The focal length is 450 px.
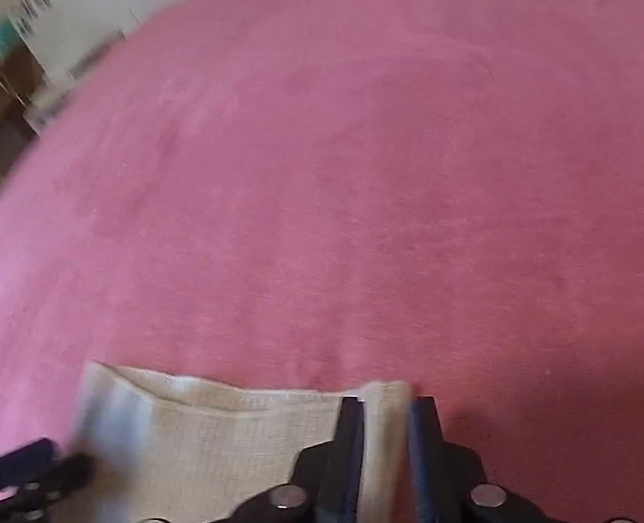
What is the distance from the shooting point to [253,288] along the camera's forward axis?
0.744 ft

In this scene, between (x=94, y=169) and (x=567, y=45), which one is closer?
(x=567, y=45)

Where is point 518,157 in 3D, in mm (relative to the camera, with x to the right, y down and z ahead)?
(99, -55, 210)

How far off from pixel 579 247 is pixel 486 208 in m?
0.05

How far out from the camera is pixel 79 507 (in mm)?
183

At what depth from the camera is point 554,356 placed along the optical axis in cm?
14.2

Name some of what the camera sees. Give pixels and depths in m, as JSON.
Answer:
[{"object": "pink bedspread", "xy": [538, 190], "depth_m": 0.192}]

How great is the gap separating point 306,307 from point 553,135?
0.520 ft

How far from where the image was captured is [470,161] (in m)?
0.22

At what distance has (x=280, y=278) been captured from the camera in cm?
22.4

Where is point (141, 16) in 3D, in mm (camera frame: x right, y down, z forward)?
(-620, -806, 1231)

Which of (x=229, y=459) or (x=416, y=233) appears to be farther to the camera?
(x=416, y=233)

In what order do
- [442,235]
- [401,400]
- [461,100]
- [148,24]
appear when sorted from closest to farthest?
1. [401,400]
2. [442,235]
3. [461,100]
4. [148,24]

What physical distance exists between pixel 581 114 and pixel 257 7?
1.941 ft

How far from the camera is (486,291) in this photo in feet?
0.56

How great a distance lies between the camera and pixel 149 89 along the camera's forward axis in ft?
1.87

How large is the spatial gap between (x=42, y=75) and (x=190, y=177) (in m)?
1.67

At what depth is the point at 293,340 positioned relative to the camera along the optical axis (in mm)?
196
